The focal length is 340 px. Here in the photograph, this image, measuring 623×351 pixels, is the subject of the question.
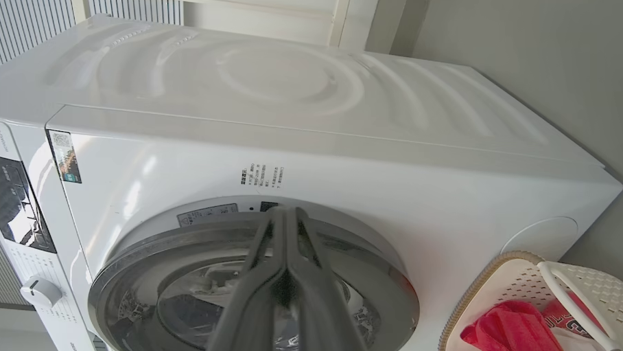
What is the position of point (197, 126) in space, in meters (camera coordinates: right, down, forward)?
(-0.132, -0.056, 0.381)

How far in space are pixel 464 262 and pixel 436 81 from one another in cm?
35.9

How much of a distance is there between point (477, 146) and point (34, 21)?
55.99 inches

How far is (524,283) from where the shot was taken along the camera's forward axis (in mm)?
500

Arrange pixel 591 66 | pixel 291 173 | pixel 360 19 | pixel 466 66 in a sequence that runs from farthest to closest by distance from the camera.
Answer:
pixel 360 19 → pixel 466 66 → pixel 591 66 → pixel 291 173

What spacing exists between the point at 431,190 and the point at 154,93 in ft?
1.215

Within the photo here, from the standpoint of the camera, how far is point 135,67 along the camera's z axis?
0.486m

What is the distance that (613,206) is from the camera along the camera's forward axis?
480 millimetres

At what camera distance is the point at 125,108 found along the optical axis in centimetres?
38.3

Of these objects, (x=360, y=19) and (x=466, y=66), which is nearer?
(x=466, y=66)

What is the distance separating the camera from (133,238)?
1.307ft

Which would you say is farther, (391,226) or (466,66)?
(466,66)

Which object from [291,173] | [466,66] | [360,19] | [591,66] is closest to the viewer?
[291,173]

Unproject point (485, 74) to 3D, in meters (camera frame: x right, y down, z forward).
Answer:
(0.377, -0.219, 0.781)

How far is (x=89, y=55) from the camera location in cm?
49.5

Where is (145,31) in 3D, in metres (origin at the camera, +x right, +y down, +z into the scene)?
(-0.311, -0.269, 0.608)

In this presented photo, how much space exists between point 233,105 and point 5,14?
1230 mm

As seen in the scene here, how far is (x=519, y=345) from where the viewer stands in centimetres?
45.3

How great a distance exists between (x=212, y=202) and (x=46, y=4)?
3.941ft

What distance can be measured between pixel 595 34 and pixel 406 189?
40.5 cm

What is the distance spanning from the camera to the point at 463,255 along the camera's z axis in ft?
1.589

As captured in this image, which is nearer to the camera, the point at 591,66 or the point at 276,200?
the point at 276,200

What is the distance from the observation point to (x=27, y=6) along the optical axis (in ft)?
3.466
